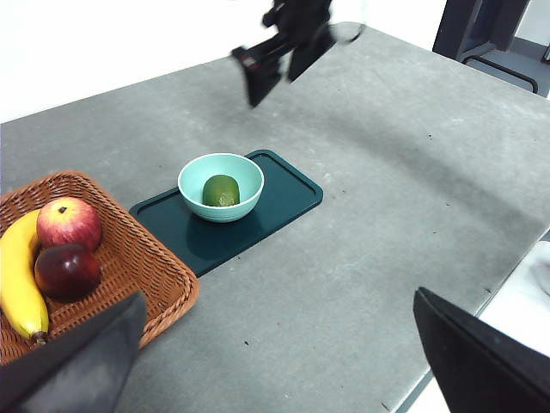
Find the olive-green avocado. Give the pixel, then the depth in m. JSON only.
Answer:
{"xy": [220, 190], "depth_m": 0.552}

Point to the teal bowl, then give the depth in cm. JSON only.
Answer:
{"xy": [199, 176], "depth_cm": 57.8}

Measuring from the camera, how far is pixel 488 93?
2.982ft

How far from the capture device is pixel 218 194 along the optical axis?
549 millimetres

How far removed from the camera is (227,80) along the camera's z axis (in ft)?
2.894

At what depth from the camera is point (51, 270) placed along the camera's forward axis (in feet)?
1.379

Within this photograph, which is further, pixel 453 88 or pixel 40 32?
pixel 453 88

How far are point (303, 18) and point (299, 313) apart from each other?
1.180 ft

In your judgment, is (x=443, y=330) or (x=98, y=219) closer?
(x=443, y=330)

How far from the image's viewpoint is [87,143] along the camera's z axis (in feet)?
2.246

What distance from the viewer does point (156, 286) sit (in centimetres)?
45.9

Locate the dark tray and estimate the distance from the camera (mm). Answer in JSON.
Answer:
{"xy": [284, 199], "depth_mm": 609}

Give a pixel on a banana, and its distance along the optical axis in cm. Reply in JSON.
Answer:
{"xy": [18, 274], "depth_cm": 43.0}

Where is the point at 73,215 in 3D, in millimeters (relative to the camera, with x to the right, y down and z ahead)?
(-245, 10, 462)

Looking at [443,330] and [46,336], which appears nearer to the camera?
[443,330]

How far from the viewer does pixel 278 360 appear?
1.407 ft

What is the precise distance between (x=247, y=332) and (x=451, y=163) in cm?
48.7

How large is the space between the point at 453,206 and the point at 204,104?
51.1 centimetres

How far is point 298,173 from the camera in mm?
653

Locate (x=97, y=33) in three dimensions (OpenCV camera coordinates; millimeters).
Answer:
(-343, -324, 732)

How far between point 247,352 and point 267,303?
0.066m
